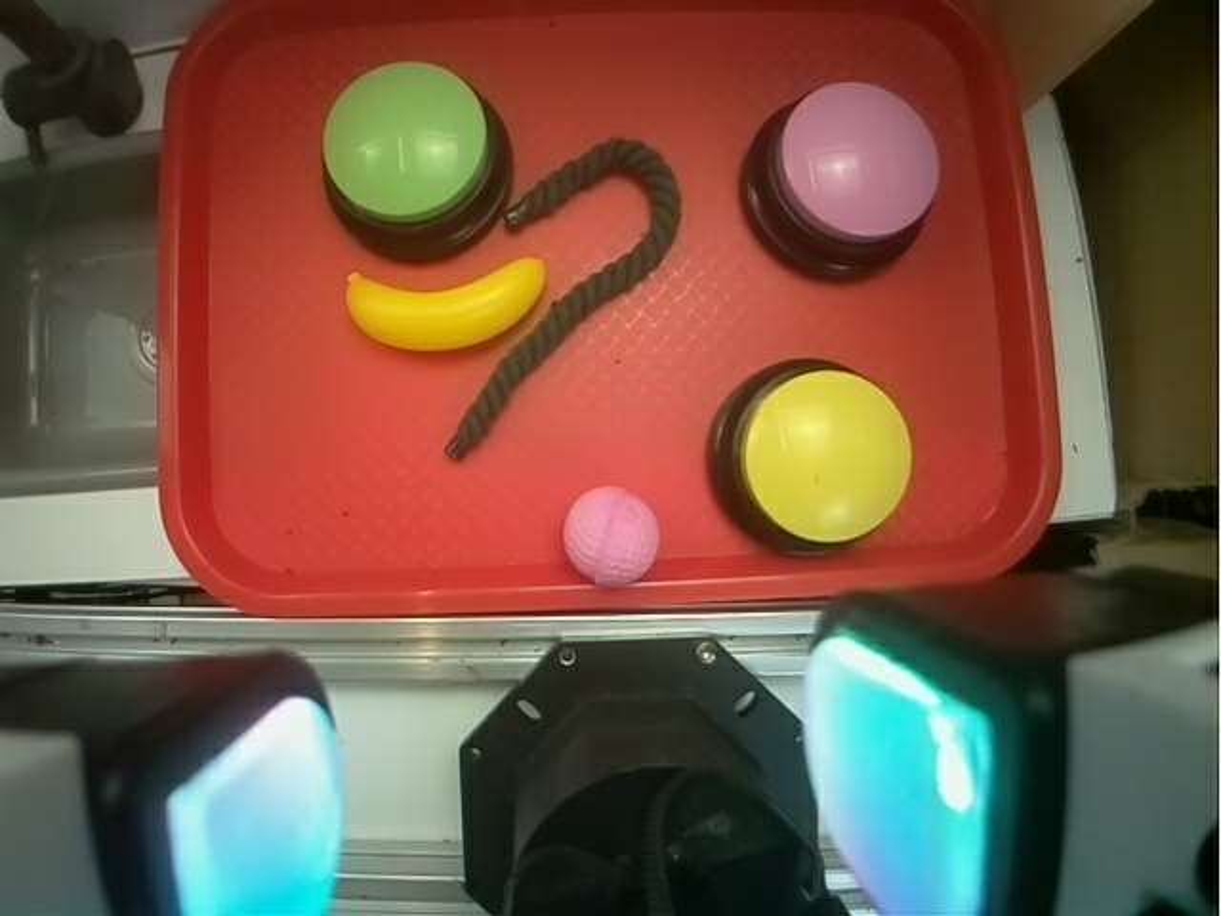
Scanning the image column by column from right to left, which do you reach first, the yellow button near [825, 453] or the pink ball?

the yellow button

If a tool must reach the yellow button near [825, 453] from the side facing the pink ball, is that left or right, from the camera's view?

left

